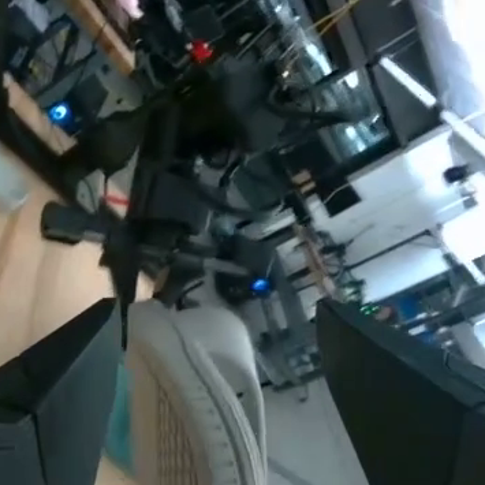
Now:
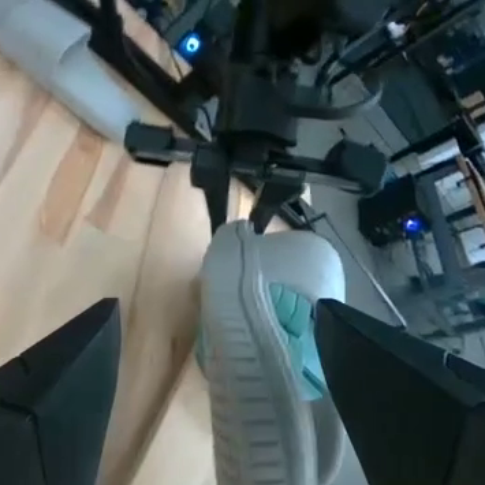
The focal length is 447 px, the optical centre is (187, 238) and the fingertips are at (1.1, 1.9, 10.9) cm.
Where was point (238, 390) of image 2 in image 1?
[206, 438]
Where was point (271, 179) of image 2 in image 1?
[175, 263]
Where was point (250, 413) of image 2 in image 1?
[218, 456]
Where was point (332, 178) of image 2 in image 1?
[225, 263]
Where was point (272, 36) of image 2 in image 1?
[181, 140]
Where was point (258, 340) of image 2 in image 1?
[215, 399]
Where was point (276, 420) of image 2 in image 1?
[235, 461]
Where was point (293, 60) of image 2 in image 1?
[196, 162]
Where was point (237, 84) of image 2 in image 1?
[156, 180]
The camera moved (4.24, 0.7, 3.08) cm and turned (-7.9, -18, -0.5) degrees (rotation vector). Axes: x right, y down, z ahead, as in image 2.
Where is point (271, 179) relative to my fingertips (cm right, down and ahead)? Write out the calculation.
Same point in image 1: (175, 263)
Lens distortion: small
Corrected for the turn = (175, 263) rotated by (7.9, 18, 0.5) degrees = (319, 201)
Shift in x = 319 - 271 = 48 px
Pixels from centre = 319 - 187 = 132 px
Depth = (focal length * move right - pixels from centre * move ahead) / shift = (447 * 4.24 - 132 * 3.08) / 48 = (1895.28 - 406.56) / 48 = 1488.72 / 48 = 31.0 cm
Right of the camera = (x - centre x) * depth / focal length = (271 - 187) * 31.0 / 447 = 5.8 cm
Down from the camera = (y - centre y) * depth / focal length = (179 - 238) * 31.0 / 447 = -4.1 cm
Offset = (right, down, depth) - fingertips = (5.8, -4.1, 31.0) - (1.1, 1.9, 10.9) = (4.7, -6.0, 20.1) cm
Between the fingers? no
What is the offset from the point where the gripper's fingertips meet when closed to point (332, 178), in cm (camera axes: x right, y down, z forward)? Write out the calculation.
Same point in image 1: (225, 263)
Lens distortion: small
Corrected for the turn = (225, 263) rotated by (7.9, 18, 0.5) degrees = (376, 201)
Shift in x = 376 - 332 = 44 px
Pixels from centre = 376 - 187 = 189 px
Depth = (focal length * move right - pixels from centre * move ahead) / shift = (447 * 4.24 - 189 * 3.08) / 44 = (1895.28 - 582.12) / 44 = 1313.16 / 44 = 29.8 cm
Right of the camera = (x - centre x) * depth / focal length = (332 - 187) * 29.8 / 447 = 9.7 cm
Down from the camera = (y - centre y) * depth / focal length = (178 - 238) * 29.8 / 447 = -4.0 cm
Offset = (right, down, depth) - fingertips = (9.7, -4.0, 29.8) - (1.1, 1.9, 10.9) = (8.6, -5.9, 18.9) cm
Between the fingers? no
